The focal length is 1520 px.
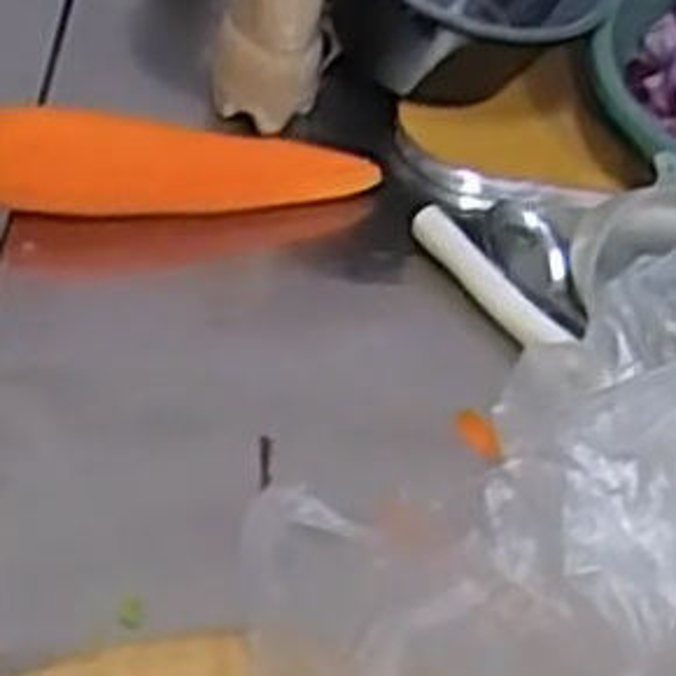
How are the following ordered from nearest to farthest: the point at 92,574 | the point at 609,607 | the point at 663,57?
the point at 609,607 < the point at 92,574 < the point at 663,57

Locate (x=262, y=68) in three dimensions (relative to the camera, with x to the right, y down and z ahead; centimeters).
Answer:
(-4.1, -14.4, 81.9)

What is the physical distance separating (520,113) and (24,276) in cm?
30.1

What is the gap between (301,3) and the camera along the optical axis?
79.7 cm

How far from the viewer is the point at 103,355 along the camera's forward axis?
761 mm

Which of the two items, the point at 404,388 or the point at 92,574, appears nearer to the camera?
the point at 92,574

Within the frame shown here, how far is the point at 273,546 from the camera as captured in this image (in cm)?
58.6

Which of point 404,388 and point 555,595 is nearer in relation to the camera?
point 555,595

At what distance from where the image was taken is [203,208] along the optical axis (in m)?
0.815

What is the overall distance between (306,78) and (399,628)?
413 millimetres

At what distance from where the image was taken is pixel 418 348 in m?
0.775

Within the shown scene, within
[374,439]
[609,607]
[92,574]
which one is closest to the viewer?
[609,607]

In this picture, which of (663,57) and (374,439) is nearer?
(374,439)

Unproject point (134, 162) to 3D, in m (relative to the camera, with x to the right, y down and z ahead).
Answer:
(-0.106, -0.091, 0.786)

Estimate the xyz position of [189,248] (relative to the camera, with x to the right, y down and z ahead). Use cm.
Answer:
(-8.0, -4.8, 81.5)

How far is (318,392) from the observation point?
29.52 inches

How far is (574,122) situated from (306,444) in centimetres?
27.6

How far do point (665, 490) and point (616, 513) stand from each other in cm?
1.8

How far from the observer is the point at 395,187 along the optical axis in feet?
2.771

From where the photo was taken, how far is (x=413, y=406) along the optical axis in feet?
2.440

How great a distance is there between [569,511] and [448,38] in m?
0.407

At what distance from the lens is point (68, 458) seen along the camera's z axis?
27.08 inches

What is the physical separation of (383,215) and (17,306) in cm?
20.5
